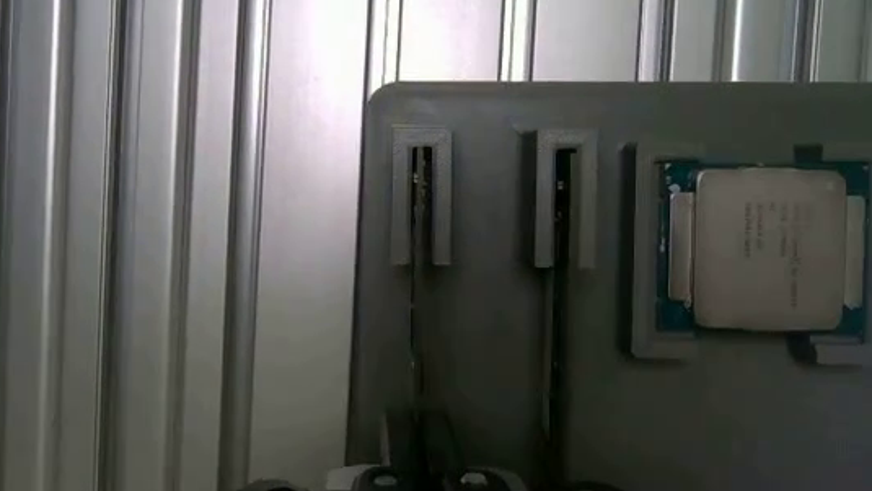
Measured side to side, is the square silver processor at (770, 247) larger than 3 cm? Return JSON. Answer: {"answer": true}
